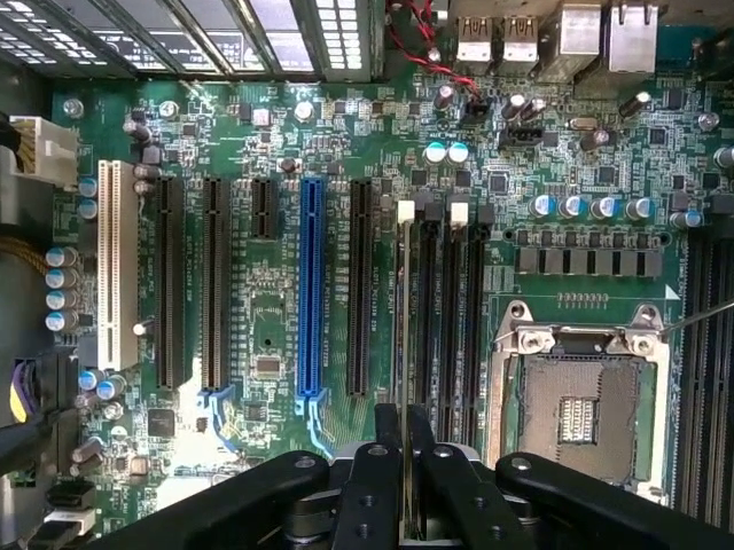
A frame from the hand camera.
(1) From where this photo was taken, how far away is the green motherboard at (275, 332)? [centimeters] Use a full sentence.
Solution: In this image, the depth of the green motherboard at (275, 332) is roughly 19.7 centimeters.
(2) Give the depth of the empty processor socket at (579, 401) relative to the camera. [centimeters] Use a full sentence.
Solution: The camera sees the empty processor socket at (579, 401) at a depth of 19.4 centimeters.
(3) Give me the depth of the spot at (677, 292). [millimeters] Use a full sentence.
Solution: In camera coordinates, the spot at (677, 292) has a depth of 192 millimeters.
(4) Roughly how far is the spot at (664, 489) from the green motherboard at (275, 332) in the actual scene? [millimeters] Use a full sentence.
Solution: A straight line from the spot at (664, 489) to the green motherboard at (275, 332) would be 183 millimeters long.
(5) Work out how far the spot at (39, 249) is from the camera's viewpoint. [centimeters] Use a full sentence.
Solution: The estimated depth of the spot at (39, 249) from the camera is 19.1 centimeters.
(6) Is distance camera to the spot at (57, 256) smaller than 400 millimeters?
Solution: yes
